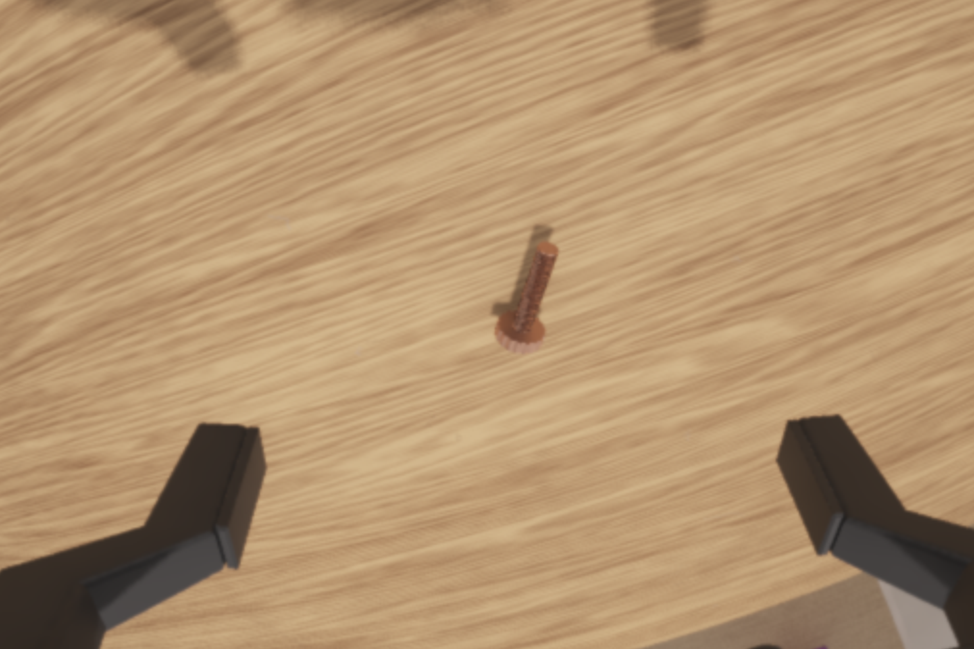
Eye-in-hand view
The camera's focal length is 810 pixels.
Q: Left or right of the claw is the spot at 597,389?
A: right
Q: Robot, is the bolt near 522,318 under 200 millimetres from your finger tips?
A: yes
